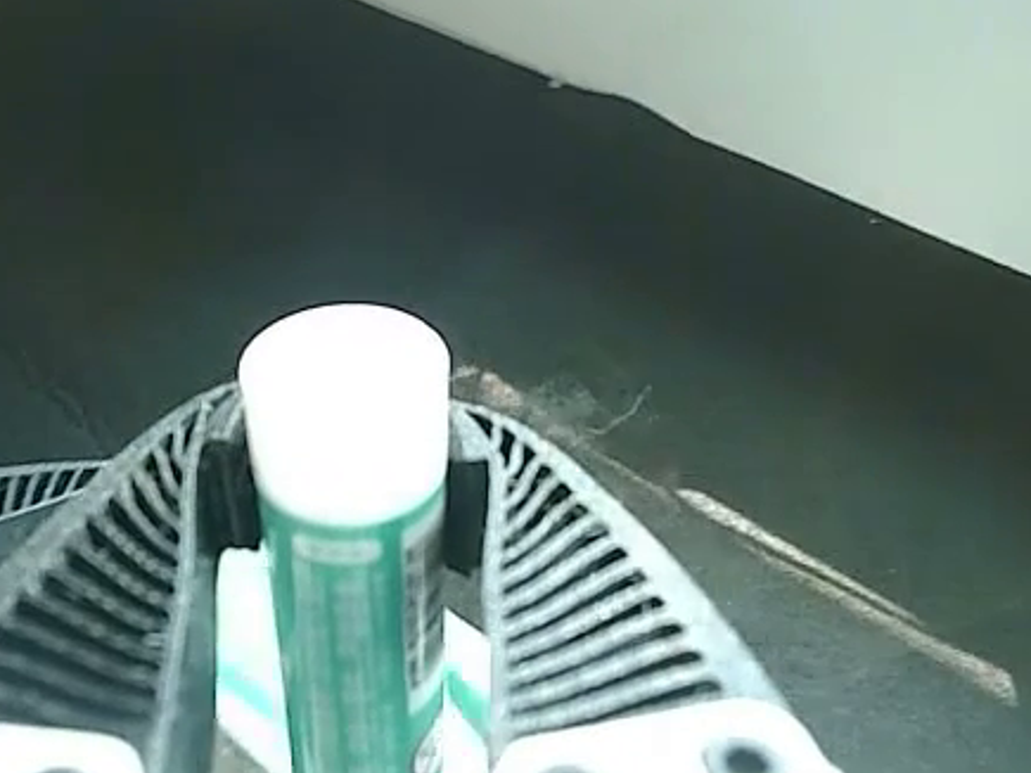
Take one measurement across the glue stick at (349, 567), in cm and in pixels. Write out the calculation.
Actual size ≈ 2.0 cm
Opposite edges: (271, 567), (439, 567)
Size in the image = 439 - 271 = 168 px
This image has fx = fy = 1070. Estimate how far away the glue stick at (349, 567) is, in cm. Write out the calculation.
Distance = focal length * actual size / size in the image = 1070 * 2.0 / 168 = 12.7 cm
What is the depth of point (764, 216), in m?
0.53
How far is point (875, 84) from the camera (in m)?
0.46
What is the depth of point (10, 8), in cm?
72.5
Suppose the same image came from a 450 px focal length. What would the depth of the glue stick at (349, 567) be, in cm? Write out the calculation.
Distance = focal length * actual size / size in the image = 450 * 2.0 / 168 = 5.4 cm
